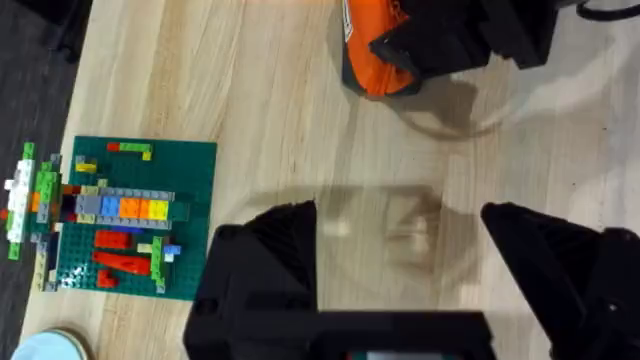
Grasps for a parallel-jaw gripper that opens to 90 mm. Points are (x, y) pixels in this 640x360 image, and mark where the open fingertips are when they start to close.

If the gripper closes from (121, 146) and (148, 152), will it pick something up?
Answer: No

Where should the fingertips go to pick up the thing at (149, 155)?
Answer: [[131, 164], [138, 134]]

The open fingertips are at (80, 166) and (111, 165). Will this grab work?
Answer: Yes

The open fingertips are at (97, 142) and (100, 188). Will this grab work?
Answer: Yes

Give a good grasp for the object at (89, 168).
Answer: [[91, 144], [99, 187]]

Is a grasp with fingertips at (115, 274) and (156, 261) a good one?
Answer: No

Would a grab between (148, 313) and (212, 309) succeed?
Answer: No

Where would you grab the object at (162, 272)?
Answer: [[158, 222], [183, 299]]

